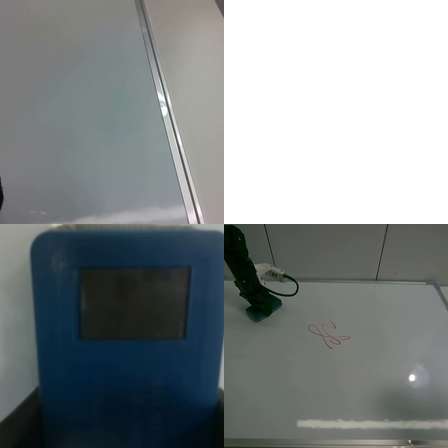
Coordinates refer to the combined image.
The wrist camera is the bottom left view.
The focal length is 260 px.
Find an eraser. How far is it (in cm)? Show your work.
Location: (129, 314)
Edges: (37, 342), (222, 342)
Apparent size = 222 - 37 = 185 px
True size ≈ 5.7 cm
Distance from the camera = focal length · true size / apparent size = 260 · 5.7 / 185 = 8.0 cm
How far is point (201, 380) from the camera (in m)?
0.084
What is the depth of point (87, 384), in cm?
8.4
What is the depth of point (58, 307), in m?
0.078
